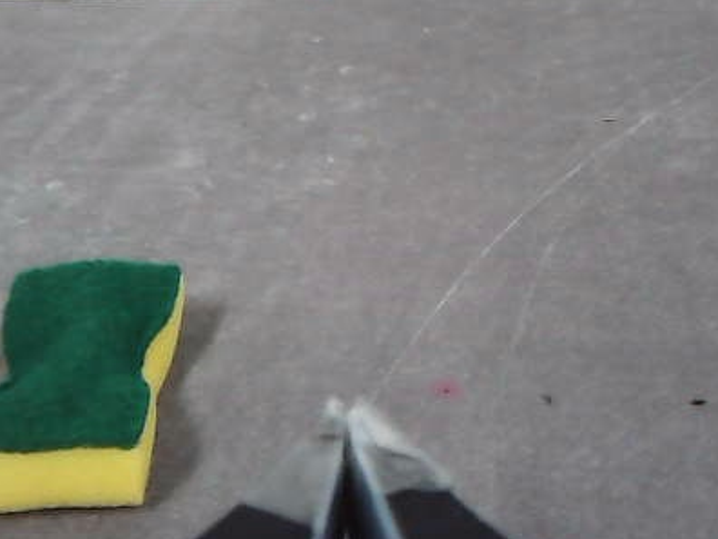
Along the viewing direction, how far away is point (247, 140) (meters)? 0.501
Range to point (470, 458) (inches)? 11.1
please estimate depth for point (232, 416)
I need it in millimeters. 305
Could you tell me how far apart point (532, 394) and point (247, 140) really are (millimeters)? 267
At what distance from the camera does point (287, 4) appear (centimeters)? 73.3
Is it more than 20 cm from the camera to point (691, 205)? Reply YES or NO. YES
